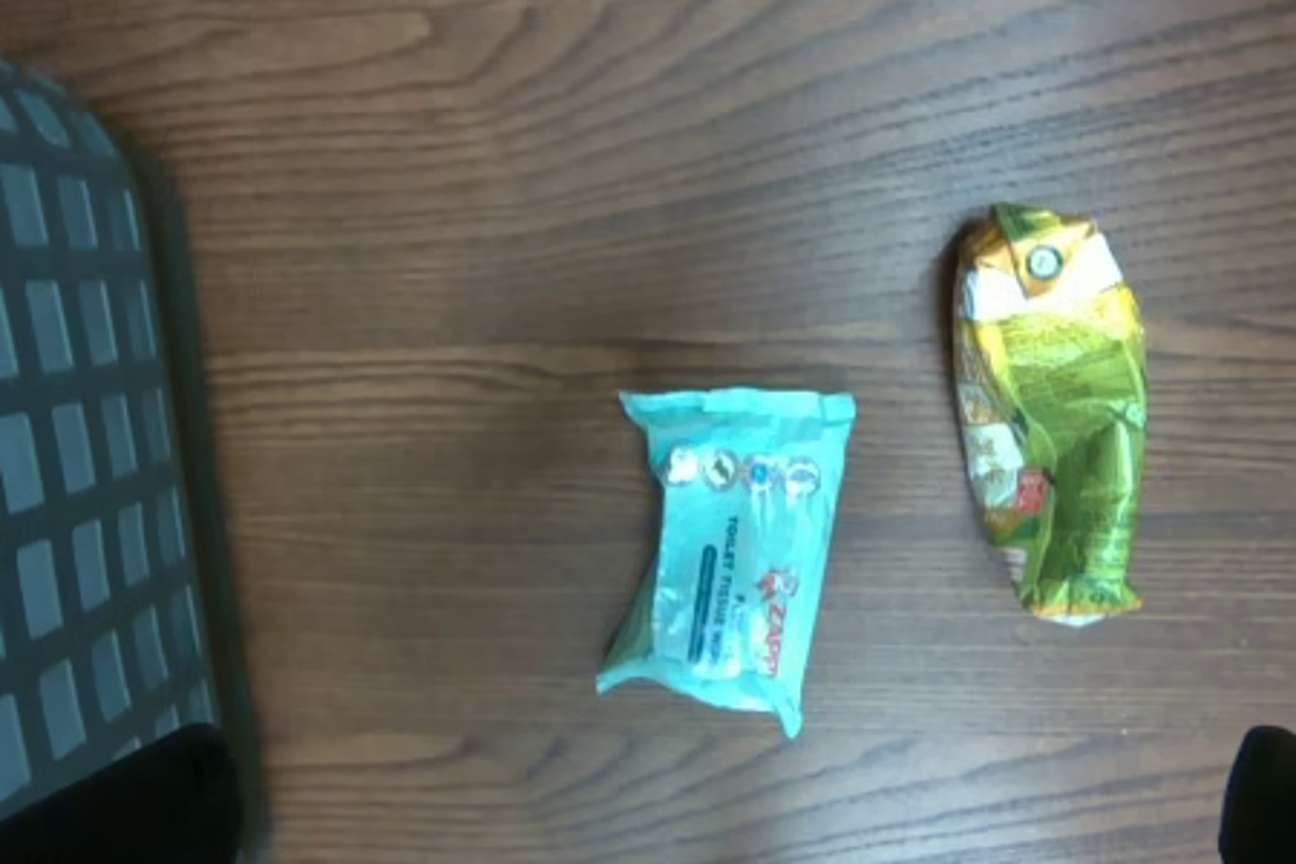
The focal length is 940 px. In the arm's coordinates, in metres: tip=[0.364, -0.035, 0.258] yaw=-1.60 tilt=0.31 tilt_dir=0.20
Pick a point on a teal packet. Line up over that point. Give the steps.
Teal packet: at (747, 444)
Going straight down, the gripper lands at: (760, 437)
Gap right in the picture ~ -0.005 m
Gap up in the picture ~ -0.002 m
Picture right, in the arm's axes = (cos(yaw), sin(yaw)) = (cos(-1.60), sin(-1.60)) = (-0.029, -1.000)
Picture up, in the arm's axes = (-sin(yaw), cos(yaw)) = (1.000, -0.029)
Move = gap right * picture right + gap up * picture up = -0.005 * (-0.029, -1.000) + (-0.002) * (1.000, -0.029) = (-0.002, 0.005) m
Target = tip + move = (0.364, -0.035) + (-0.002, 0.005) = (0.362, -0.030) m
Distance to move = sqrt((-0.002)**2 + 0.005**2) = 0.005 m
Already lined up (within 0.02 m)? 0.005 < 0.02, so yes
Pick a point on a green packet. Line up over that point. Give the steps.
Green packet: at (1046, 312)
Going straight down, the gripper lands at: (760, 437)
Gap right in the picture ~ 0.089 m
Gap up in the picture ~ 0.047 m
Picture right, in the arm's axes = (cos(yaw), sin(yaw)) = (cos(-1.60), sin(-1.60)) = (-0.029, -1.000)
Picture up, in the arm's axes = (-sin(yaw), cos(yaw)) = (1.000, -0.029)
Move = gap right * picture right + gap up * picture up = 0.089 * (-0.029, -1.000) + 0.047 * (1.000, -0.029) = (0.044, -0.090) m
Target = tip + move = (0.364, -0.035) + (0.044, -0.090) = (0.408, -0.125) m
Distance to move = sqrt(0.044**2 + (-0.090)**2) = 0.100 m
Already lined up (within 0.02 m)? 0.100 >= 0.02, so no
